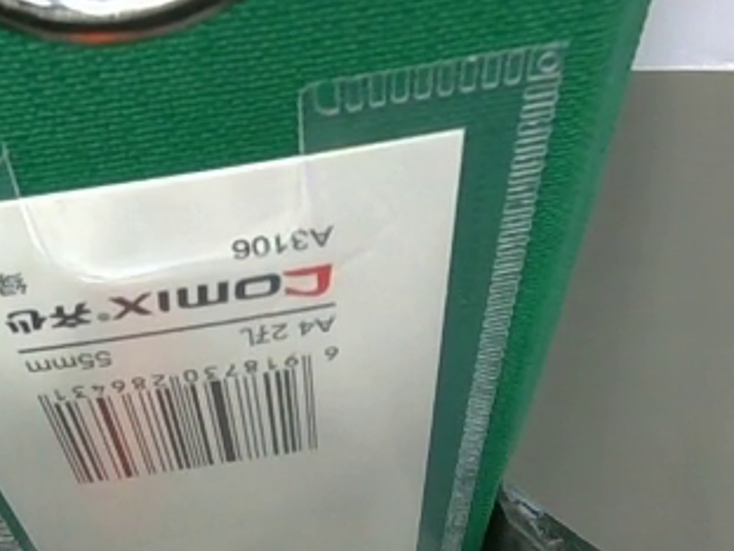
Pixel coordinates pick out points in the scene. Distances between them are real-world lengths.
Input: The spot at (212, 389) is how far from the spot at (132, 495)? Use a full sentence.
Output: Between the spot at (132, 495) and the spot at (212, 389), the distance is 2 centimeters.
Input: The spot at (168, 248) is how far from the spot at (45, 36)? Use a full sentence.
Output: Between the spot at (45, 36) and the spot at (168, 248), the distance is 2 centimeters.
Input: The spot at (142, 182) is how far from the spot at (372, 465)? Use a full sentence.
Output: Between the spot at (372, 465) and the spot at (142, 182), the distance is 5 centimeters.
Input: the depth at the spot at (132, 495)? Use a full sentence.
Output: From where the picture was taken, the spot at (132, 495) is about 10 centimeters away.
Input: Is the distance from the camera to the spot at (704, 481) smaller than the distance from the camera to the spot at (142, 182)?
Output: Nope.
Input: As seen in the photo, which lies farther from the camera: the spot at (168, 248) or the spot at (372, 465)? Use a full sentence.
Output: Of the spot at (168, 248) and the spot at (372, 465), the more remote from the camera is the spot at (372, 465).
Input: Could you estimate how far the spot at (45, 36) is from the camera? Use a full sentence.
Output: The z-distance from the camera to the spot at (45, 36) is 6 centimeters.
